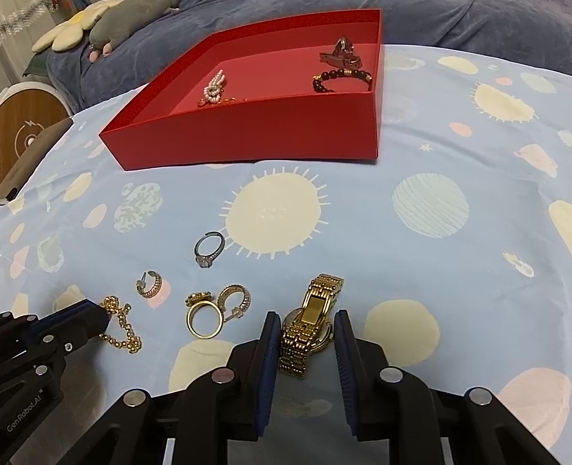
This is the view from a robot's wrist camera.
**Question:** is the spot at pixel (284, 203) behind the gold watch near (313, 310) depth-wise
Answer in JSON.
**Answer:** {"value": true}

**Question:** is the spot at pixel (173, 138) behind the spot at pixel (123, 55) depth-wise
Answer in JSON.
**Answer:** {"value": false}

**Question:** is the spot at pixel (478, 181) behind the spot at pixel (475, 350) depth-wise
Answer in JSON.
**Answer:** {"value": true}

**Question:** is the spot at pixel (303, 415) behind the spot at pixel (199, 192) depth-wise
Answer in JSON.
**Answer:** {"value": false}

**Question:** Tell me the distance between the gold watch near (313, 310) and the spot at pixel (303, 415). In inches, please. Round it. Answer in JSON.
**Answer:** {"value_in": 2}

